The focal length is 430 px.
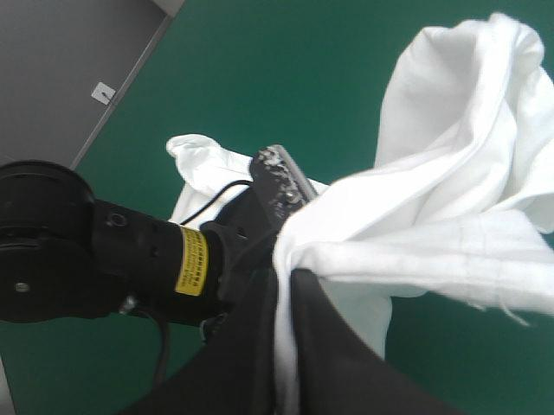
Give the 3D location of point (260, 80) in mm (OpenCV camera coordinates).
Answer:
(-20, -134, 539)

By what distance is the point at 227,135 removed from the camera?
0.53 meters

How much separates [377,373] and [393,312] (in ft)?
0.93

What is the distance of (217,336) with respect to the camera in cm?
8.4

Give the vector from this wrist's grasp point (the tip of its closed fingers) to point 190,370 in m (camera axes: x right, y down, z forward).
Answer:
(-0.016, -0.001, -0.050)

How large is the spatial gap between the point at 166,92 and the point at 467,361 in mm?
540

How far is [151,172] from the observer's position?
23.52 inches

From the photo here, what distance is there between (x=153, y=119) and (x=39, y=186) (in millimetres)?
455

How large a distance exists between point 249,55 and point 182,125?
0.13 meters

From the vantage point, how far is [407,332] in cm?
32.4

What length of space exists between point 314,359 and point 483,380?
266 mm

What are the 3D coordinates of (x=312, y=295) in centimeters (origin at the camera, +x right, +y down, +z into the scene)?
(0.9, 2.5, 10.1)

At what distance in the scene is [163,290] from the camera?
0.775 ft

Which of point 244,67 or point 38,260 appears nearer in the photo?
point 38,260

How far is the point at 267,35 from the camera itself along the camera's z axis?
0.57 m

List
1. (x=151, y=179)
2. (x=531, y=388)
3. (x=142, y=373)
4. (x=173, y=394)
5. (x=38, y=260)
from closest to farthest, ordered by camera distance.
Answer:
(x=173, y=394), (x=38, y=260), (x=531, y=388), (x=142, y=373), (x=151, y=179)

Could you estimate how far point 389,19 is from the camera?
0.46 metres

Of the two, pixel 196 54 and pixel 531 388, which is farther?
pixel 196 54

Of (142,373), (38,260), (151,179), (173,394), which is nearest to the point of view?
(173,394)

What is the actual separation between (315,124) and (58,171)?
11.23 inches

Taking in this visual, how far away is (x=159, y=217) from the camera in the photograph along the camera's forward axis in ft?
1.79

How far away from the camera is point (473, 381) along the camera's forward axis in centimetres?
28.9

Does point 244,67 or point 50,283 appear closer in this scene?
point 50,283

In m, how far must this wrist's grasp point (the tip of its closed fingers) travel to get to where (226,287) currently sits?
0.12

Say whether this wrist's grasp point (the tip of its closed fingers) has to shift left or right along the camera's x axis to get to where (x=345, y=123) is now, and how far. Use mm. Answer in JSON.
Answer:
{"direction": "right", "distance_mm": 69}

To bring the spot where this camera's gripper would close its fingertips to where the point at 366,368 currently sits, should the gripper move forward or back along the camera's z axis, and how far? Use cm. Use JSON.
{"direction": "back", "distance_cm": 5.0}

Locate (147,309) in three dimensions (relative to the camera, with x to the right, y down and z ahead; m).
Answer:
(-0.073, 0.069, 0.243)
